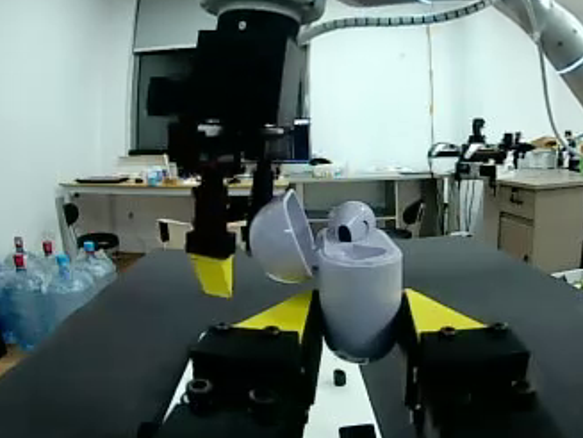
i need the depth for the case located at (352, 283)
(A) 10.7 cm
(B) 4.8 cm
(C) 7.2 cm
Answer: (A)
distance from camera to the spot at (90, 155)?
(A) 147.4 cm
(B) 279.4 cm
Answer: (B)
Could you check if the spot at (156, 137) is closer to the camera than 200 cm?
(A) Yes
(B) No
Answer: (B)
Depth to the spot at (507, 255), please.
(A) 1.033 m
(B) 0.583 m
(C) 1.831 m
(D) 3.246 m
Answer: (B)
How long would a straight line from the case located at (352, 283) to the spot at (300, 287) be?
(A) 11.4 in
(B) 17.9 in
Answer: (B)
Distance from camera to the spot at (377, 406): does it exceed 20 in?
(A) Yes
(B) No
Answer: (B)
